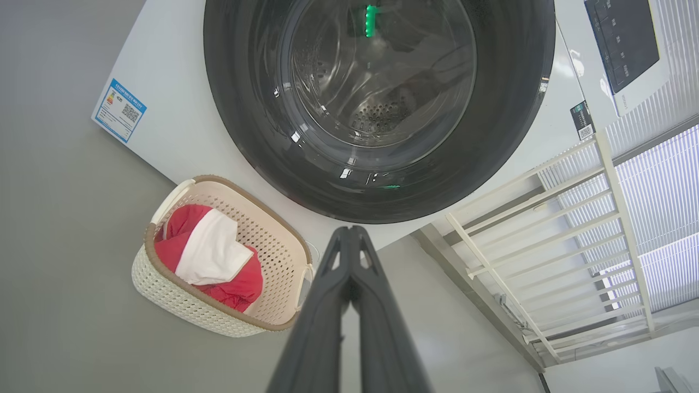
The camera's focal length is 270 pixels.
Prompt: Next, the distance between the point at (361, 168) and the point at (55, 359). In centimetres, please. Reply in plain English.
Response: Straight-line distance, the point at (361, 168) to the point at (55, 359): 53.6 centimetres.

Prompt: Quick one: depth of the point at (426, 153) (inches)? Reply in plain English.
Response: In this image, the depth of the point at (426, 153) is roughly 18.5 inches.

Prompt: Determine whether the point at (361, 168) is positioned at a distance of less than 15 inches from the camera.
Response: no

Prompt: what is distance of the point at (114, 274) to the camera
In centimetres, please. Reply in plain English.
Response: The distance between the lens and the point at (114, 274) is 43.4 centimetres.

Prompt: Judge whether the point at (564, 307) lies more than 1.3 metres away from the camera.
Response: yes

